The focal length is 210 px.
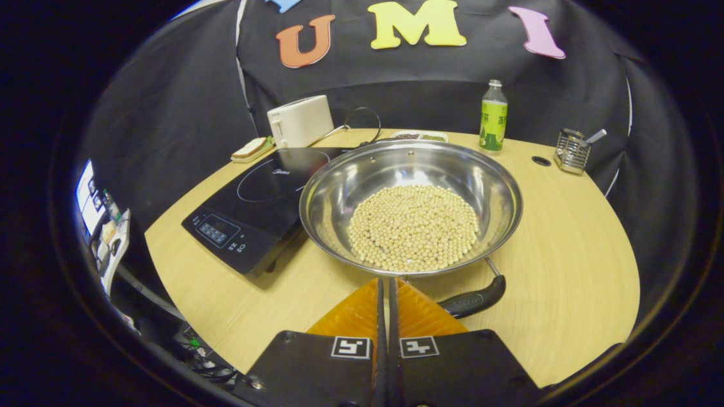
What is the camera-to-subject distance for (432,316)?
0.298ft

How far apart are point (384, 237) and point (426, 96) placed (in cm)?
65.2

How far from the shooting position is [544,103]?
437mm

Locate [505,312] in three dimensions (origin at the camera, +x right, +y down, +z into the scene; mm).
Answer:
(144, 132, 149)

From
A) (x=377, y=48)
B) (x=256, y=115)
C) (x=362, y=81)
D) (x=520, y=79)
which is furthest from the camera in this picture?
(x=256, y=115)

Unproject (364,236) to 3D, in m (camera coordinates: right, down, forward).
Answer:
(0.002, 0.049, 0.269)

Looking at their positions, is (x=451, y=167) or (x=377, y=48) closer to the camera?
(x=451, y=167)

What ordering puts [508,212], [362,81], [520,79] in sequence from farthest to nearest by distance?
[362,81]
[520,79]
[508,212]

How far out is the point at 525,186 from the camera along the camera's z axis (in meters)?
0.312

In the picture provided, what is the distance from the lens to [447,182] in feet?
1.032

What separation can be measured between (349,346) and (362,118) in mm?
862

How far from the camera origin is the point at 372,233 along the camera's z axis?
271mm

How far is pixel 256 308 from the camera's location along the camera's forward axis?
200 mm

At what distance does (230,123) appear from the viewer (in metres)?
0.874

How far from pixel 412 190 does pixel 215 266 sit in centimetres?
35.6

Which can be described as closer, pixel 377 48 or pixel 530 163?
pixel 530 163

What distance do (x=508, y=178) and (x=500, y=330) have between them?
0.689 ft

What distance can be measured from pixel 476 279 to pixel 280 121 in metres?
0.619

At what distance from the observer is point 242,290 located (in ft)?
0.735

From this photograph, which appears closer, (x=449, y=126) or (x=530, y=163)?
(x=530, y=163)

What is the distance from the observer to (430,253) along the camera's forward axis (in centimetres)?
22.8

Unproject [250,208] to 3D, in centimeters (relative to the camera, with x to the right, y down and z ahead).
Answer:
(-17.3, 1.0, 29.0)

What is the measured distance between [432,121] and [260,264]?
0.750m
